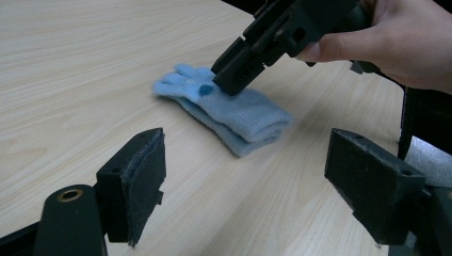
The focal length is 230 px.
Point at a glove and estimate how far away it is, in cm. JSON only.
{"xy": [235, 113], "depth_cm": 19.6}
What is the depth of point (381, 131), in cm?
28.0
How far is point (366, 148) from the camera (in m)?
0.078
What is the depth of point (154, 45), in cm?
30.4
